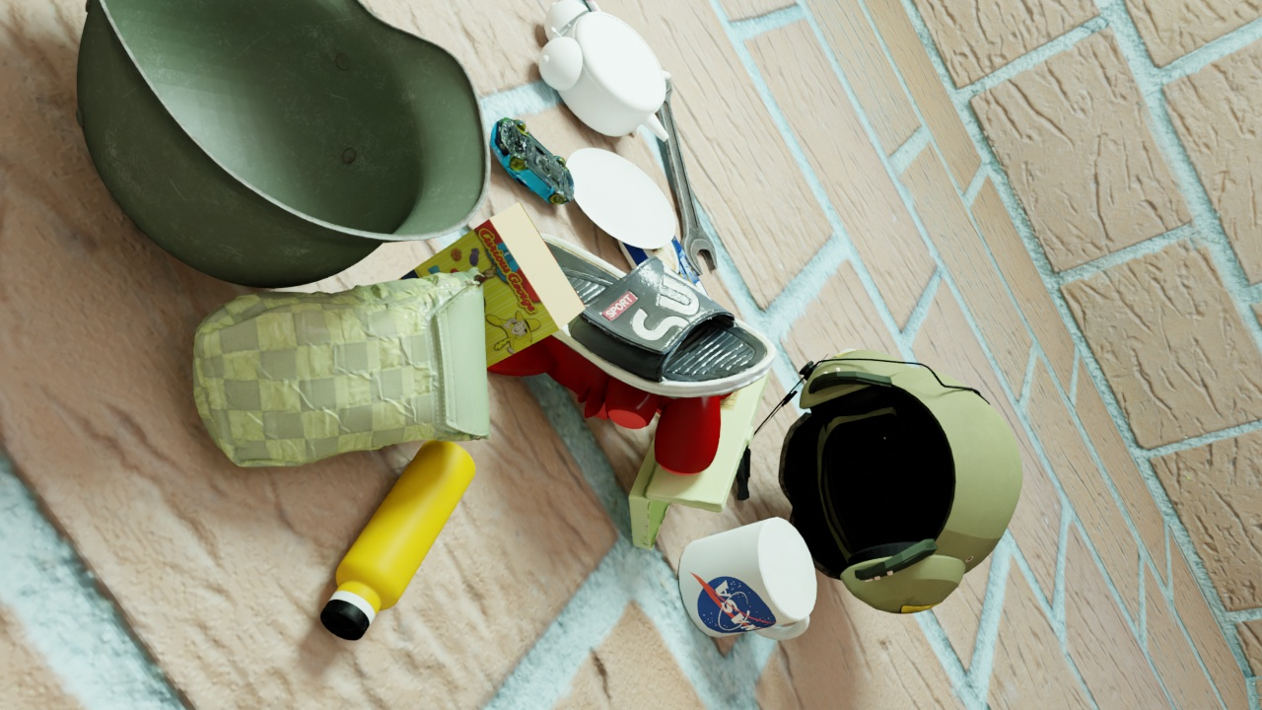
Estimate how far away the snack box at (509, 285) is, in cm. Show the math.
Opposite edges: (408, 277), (520, 203)
Actual size across the line of sight: about 9.8 cm
Size in the image = sqrt((520 - 408)^2 + (277 - 203)^2) = 134 px
Focal length: about 900 px
Distance = focal length * actual size / size in the image = 900 * 9.8 / 134 = 65.8 cm
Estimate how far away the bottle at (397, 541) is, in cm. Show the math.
Opposite edges: (460, 446), (333, 634)
Actual size across the line of sight: about 14.8 cm
Size in the image = sqrt((460 - 333)^2 + (634 - 446)^2) = 227 px
Distance = focal length * actual size / size in the image = 900 * 14.8 / 227 = 58.7 cm
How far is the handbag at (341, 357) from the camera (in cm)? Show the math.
Opposite edges: (192, 389), (485, 357)
Actual size across the line of sight: about 18.6 cm
Size in the image = sqrt((485 - 192)^2 + (389 - 357)^2) = 295 px
Distance = focal length * actual size / size in the image = 900 * 18.6 / 295 = 56.7 cm
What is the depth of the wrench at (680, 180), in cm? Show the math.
Opposite edges: (665, 78), (714, 270)
Actual size across the line of sight: about 23.6 cm
Size in the image = sqrt((714 - 665)^2 + (270 - 78)^2) = 198 px
Distance = focal length * actual size / size in the image = 900 * 23.6 / 198 = 107.3 cm
